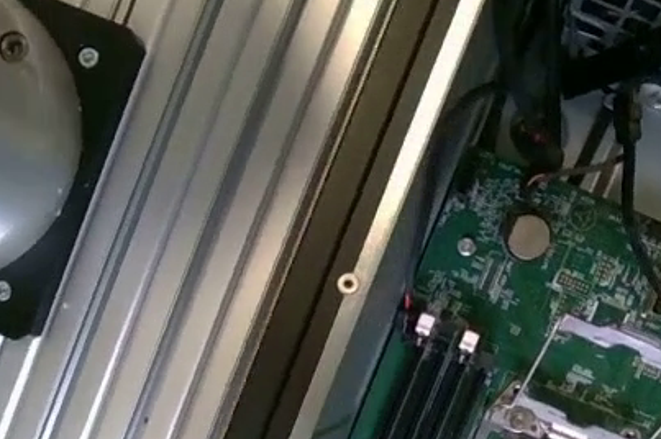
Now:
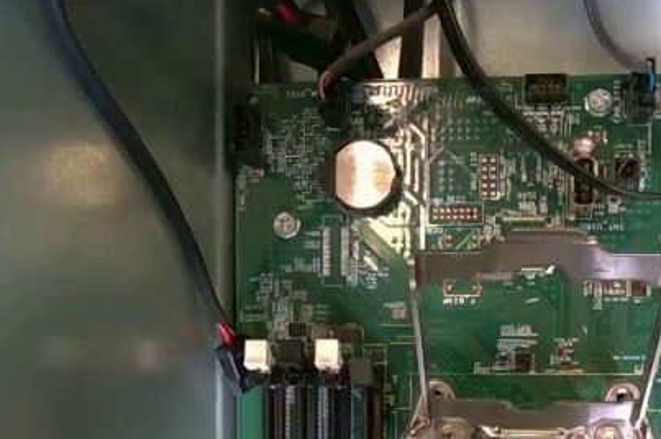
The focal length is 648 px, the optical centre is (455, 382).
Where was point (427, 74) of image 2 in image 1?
[588, 185]
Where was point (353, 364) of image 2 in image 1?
[484, 355]
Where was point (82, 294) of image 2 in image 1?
[385, 267]
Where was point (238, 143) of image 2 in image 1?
[461, 186]
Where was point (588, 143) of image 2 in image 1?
out of view
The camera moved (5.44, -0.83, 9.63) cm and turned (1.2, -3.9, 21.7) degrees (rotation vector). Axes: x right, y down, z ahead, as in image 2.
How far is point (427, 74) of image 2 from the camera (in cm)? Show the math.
Match in image 1: (588, 185)
Lens distortion: small
With the camera's turn undone = (588, 185) rotated by (-1.2, 3.9, -21.7) degrees = (552, 154)
Parallax in x = 552 - 427 = 125 px
Pixels from centre = 552 - 455 = 97 px
Depth = (focal length · move right - pixels from centre · move ahead) / parallax = (648 · 5.44 - 97 · 9.63) / 125 = (3525.12 - 934.11) / 125 = 2591.01 / 125 = 20.7 cm
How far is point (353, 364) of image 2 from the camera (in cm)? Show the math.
Match in image 1: (484, 355)
Lens distortion: small
With the camera's turn undone = (484, 355) rotated by (-1.2, 3.9, -21.7) degrees = (518, 351)
Parallax in x = 518 - 353 = 165 px
Pixels from centre = 518 - 455 = 63 px
Depth = (focal length · move right - pixels from centre · move ahead) / parallax = (648 · 5.44 - 63 · 9.63) / 165 = (3525.12 - 606.69) / 165 = 2918.43 / 165 = 17.7 cm
